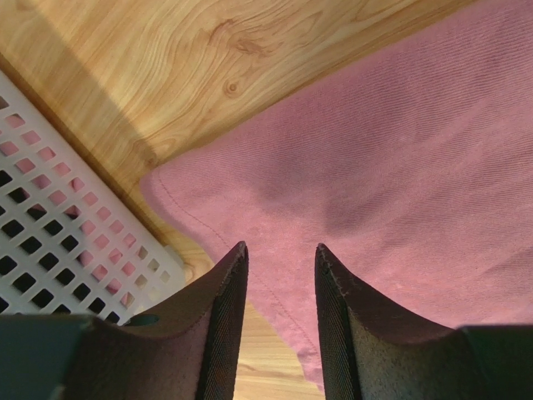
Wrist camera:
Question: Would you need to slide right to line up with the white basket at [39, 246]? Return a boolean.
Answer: false

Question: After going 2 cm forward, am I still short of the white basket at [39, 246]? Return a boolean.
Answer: false

